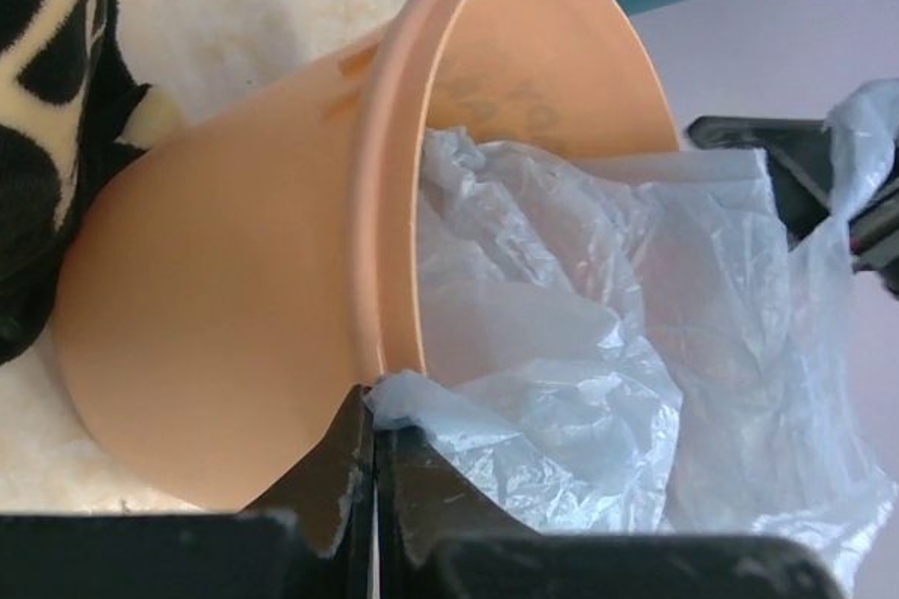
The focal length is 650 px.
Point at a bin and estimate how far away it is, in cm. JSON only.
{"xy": [225, 319], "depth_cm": 21.2}
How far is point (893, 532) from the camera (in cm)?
73.2
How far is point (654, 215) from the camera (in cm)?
27.3
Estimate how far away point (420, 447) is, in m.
0.107
